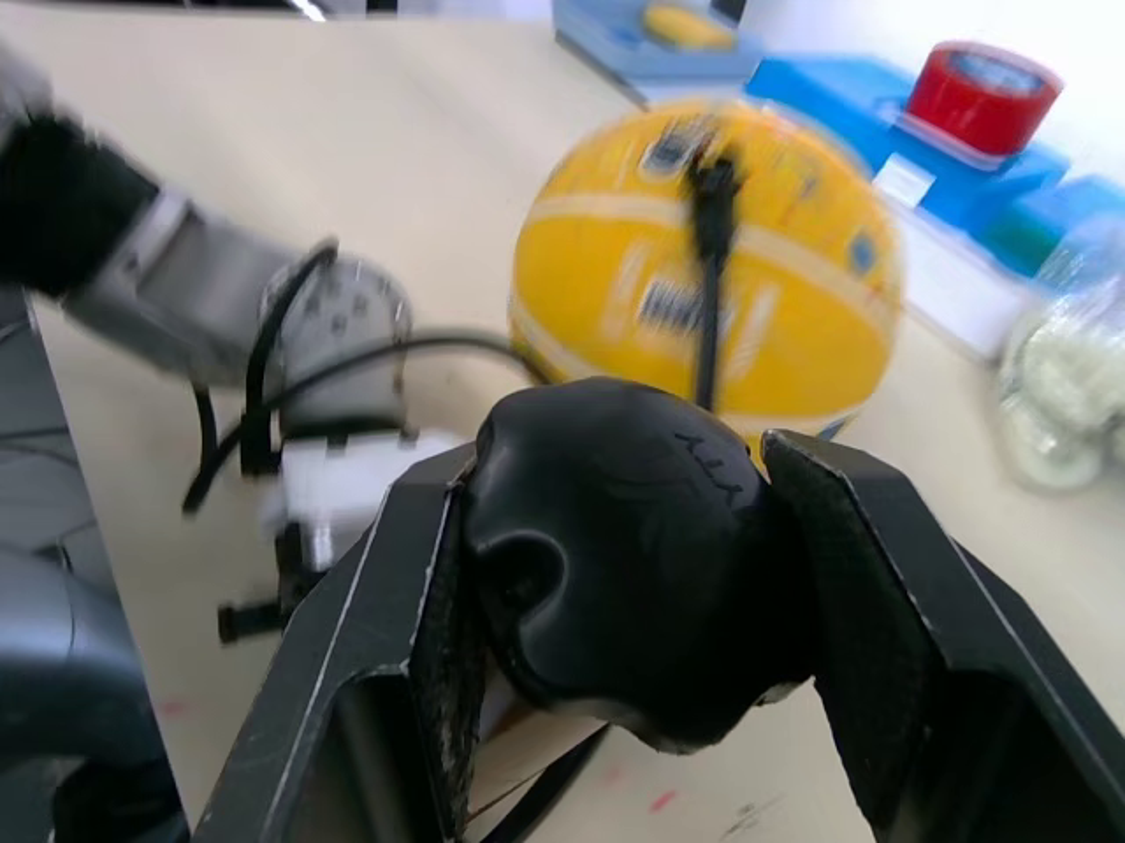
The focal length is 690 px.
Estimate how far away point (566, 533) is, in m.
0.073
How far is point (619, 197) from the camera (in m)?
0.243
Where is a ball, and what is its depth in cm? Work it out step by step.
Pixel: (607, 285)
Opposite edges: (537, 198), (894, 332)
Span in pixels = sqrt((894 - 537)^2 + (332 - 198)^2) = 381 px
Actual span: about 14.5 cm
Distance = focal length * actual span / span in pixels = 690 * 14.5 / 381 = 26.3 cm
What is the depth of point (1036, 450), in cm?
39.2
